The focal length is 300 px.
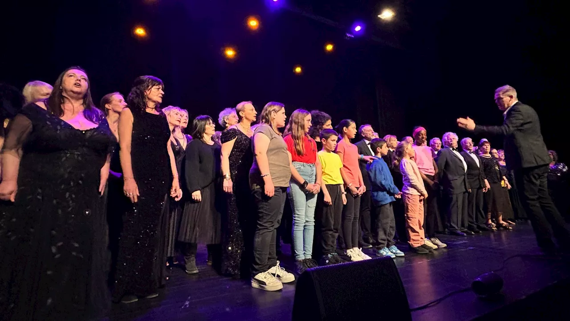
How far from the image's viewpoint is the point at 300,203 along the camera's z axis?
290 centimetres

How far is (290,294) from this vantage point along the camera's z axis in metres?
2.32

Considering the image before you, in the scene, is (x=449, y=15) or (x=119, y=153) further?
(x=449, y=15)

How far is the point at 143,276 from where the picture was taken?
219 cm

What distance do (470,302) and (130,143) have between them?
2.62m

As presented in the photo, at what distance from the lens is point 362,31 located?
287 inches

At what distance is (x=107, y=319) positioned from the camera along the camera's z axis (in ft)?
6.16

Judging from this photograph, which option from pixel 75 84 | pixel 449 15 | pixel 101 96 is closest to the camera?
pixel 75 84

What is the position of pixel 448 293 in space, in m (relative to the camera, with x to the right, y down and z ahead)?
(1.22, 1.00, 2.24)

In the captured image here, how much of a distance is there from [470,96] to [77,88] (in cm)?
916

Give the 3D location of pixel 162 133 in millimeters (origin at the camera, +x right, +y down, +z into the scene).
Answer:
(-965, -214, 2346)

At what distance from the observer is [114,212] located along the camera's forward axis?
2287 mm

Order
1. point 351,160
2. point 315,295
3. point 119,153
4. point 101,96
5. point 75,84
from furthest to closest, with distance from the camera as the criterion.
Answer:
point 101,96, point 351,160, point 119,153, point 75,84, point 315,295

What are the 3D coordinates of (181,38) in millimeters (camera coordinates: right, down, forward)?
(-1979, -2314, 5676)

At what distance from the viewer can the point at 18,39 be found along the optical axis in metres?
3.79

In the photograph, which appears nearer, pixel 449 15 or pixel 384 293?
pixel 384 293

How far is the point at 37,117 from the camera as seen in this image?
1.64m

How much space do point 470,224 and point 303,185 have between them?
4199mm

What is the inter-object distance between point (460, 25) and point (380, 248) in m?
6.70

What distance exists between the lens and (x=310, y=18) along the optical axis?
6785 mm

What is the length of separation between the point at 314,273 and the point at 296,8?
20.8ft

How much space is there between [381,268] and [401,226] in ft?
12.3

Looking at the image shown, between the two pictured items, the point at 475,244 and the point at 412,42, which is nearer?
the point at 475,244
